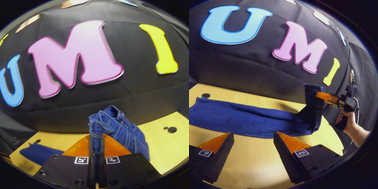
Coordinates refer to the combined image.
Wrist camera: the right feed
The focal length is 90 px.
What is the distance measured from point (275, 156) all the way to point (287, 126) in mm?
198

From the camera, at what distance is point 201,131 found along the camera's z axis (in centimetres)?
15.9

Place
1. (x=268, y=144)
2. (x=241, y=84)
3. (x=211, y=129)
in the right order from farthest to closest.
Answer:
(x=241, y=84) → (x=268, y=144) → (x=211, y=129)

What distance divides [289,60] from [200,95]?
57.1 centimetres

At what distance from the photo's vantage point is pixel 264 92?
1.923 feet

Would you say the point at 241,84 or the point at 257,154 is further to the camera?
the point at 241,84

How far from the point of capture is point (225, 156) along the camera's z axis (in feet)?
0.194

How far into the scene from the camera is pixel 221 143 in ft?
0.237

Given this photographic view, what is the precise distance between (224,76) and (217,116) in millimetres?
284

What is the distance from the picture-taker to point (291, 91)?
2.095 feet

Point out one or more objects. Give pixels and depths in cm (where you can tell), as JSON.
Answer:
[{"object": "cuffs", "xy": [190, 115], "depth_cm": 17.1}, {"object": "jeans", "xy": [244, 121], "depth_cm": 32.6}, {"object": "tabletop", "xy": [250, 162]}]

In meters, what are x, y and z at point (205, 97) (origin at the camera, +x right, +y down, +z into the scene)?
(-0.426, 0.014, 0.321)

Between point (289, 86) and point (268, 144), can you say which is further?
point (289, 86)

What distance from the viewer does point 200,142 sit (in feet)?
0.400

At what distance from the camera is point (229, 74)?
15.65 inches

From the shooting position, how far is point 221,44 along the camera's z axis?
0.252 metres

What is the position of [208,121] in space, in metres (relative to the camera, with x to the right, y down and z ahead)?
(-0.281, 0.126, 0.210)

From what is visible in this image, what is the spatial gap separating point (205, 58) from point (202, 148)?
488mm
